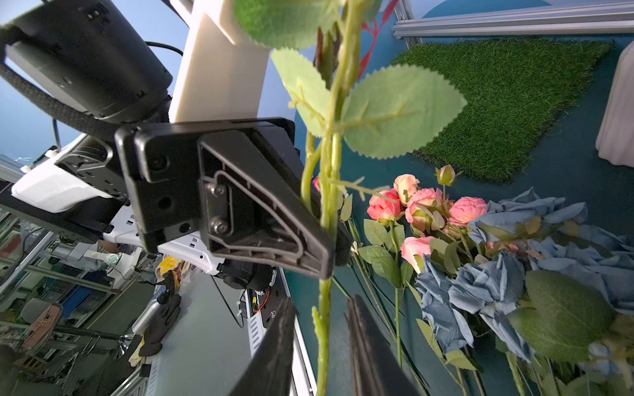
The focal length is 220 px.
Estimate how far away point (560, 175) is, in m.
0.327
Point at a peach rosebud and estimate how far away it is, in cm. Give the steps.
Location: (406, 183)
Opposite edges: (398, 195), (412, 175)
Span in the image = sqrt((412 - 398)^2 + (195 - 175)^2) = 24 px
True span ≈ 4.7 cm
Depth = focal length * true span / span in the image = 220 * 4.7 / 24 = 43.1 cm
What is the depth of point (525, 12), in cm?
42.9
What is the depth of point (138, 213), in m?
0.103
